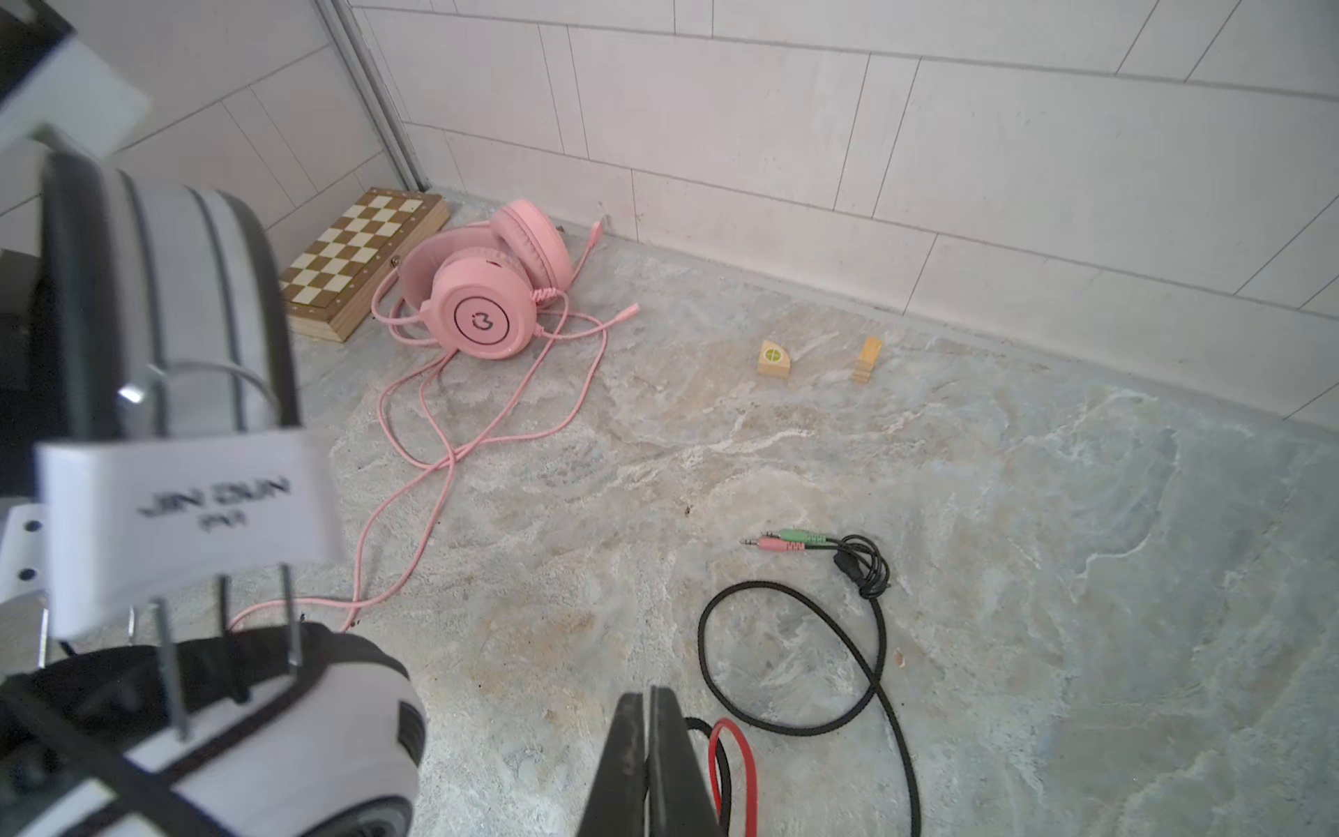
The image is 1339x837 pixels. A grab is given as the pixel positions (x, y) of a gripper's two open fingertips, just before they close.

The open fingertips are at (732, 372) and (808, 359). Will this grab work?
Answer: Yes

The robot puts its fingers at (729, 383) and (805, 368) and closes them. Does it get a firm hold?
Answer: No

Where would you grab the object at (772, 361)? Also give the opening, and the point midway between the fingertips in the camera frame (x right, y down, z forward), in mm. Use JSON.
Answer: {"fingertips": [[749, 359], [800, 366]], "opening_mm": 50, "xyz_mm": [127, -80, 462]}

